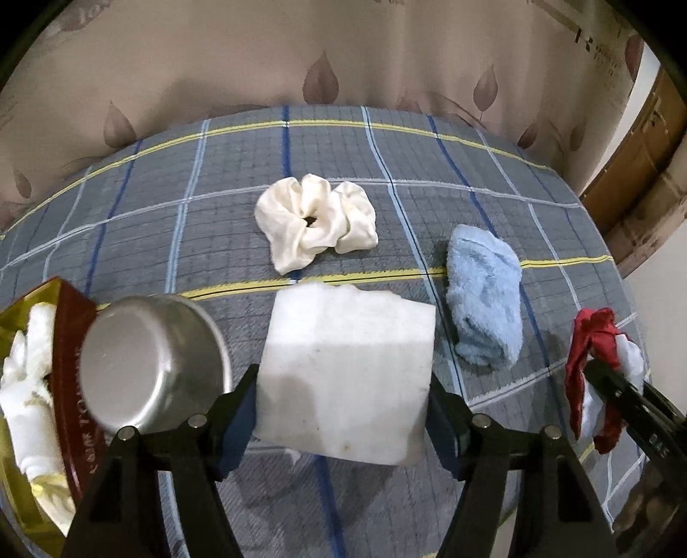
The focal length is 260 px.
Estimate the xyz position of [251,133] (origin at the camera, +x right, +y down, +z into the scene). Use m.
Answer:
(-0.105, -0.195, 0.260)

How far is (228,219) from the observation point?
211 mm

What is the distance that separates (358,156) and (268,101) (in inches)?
6.02

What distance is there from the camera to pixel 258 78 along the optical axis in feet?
0.769

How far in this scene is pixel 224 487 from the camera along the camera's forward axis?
12.2 cm

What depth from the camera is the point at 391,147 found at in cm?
28.3

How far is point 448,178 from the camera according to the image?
27.3cm

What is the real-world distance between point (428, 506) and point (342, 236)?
0.659 feet

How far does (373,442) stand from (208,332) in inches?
5.09

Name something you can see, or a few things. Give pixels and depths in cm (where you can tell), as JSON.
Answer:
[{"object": "steel bowl", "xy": [150, 361], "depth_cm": 11.5}, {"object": "white foam sponge block", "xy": [344, 374], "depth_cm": 9.9}, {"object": "light blue fluffy cloth", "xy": [483, 292], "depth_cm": 16.6}, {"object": "leaf-print curtain", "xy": [344, 56]}, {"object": "cream scrunchie", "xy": [316, 221], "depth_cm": 18.4}]

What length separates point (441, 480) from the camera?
13.5cm

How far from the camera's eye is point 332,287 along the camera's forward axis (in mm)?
114

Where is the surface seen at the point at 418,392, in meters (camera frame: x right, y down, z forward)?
(0.032, 0.038, 0.096)

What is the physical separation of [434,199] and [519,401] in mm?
211

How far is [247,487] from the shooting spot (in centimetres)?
12.4

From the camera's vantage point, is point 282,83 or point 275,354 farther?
point 282,83

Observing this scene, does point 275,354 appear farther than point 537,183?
No

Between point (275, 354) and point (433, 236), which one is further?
point (433, 236)
